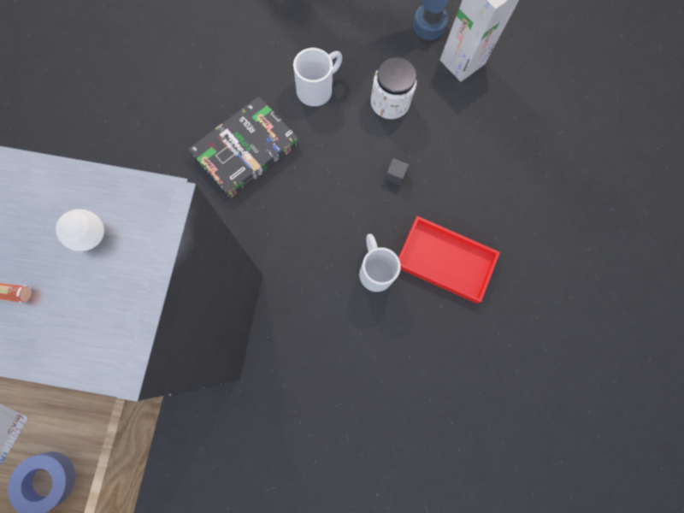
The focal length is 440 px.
In this image, the depth of the ball located at (79,230) is roughly 36.5 centimeters.
Relative to the camera, the jar located at (393,87) sits at a depth of 83.9 centimeters.
The estimated distance from the ball located at (79,230) to the mug located at (315,70) is 69.3 centimeters.
Between the spot at pixel (452,56) and the jar located at (393,87), the distance is 18.7 centimeters.
The camera depth at the mug located at (315,70) is 93.0 centimeters.
Looking through the camera, the spot at pixel (424,213) is about 88.6 centimeters away.
